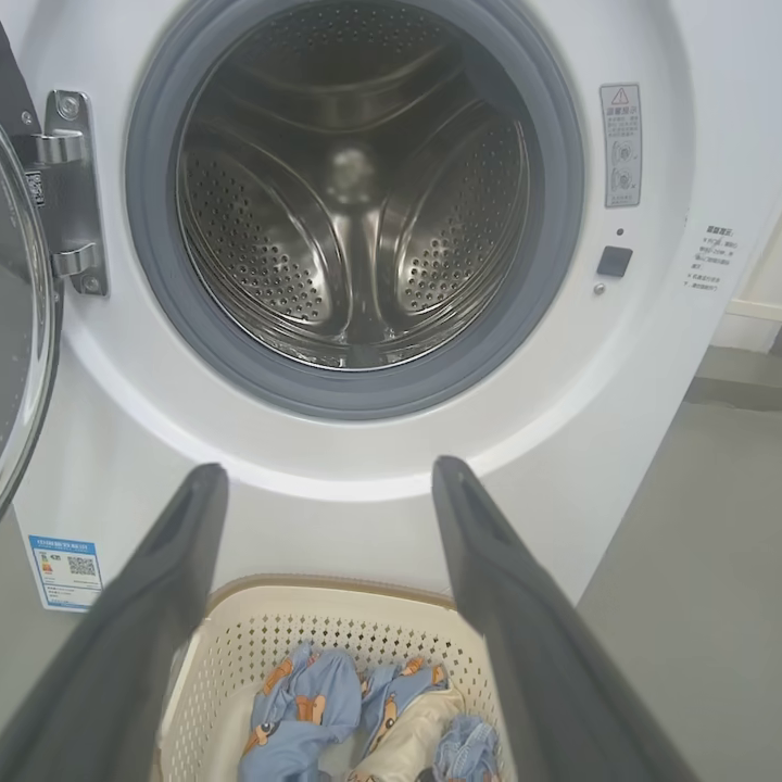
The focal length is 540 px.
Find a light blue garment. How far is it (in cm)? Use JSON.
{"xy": [307, 704], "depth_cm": 48.6}
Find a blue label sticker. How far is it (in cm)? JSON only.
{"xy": [66, 557], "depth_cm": 55.3}
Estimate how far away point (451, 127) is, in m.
0.66
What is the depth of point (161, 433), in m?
0.48
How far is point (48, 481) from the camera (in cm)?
50.0
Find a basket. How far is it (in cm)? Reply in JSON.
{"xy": [390, 628], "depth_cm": 55.0}
